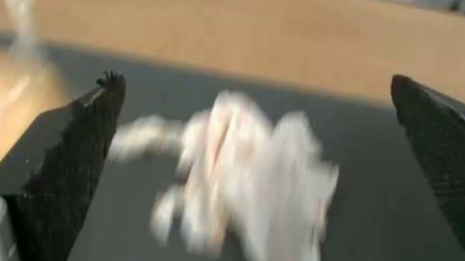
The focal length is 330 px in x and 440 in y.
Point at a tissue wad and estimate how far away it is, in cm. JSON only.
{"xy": [242, 181], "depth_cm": 19.4}
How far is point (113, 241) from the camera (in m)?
0.18
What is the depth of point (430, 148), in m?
0.10
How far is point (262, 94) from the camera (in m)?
0.29
